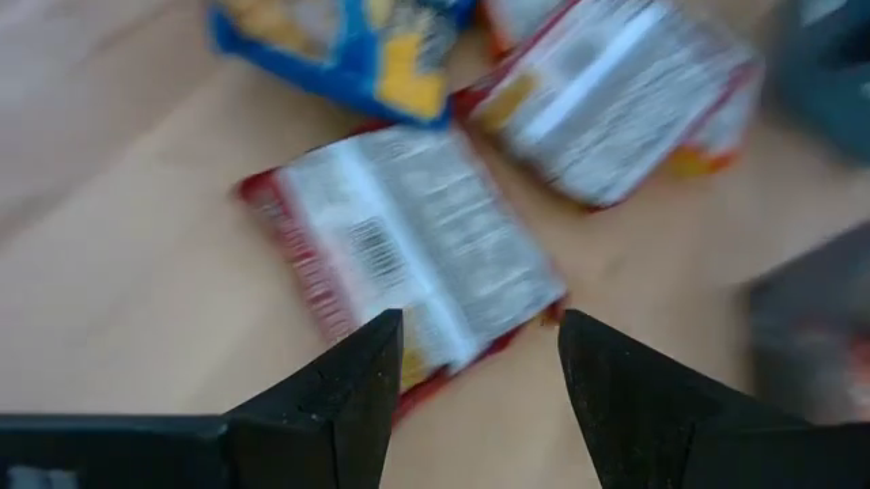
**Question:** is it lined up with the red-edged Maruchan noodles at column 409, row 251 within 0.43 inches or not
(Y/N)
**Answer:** N

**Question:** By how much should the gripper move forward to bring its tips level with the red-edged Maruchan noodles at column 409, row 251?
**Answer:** It's 8.1 centimeters.

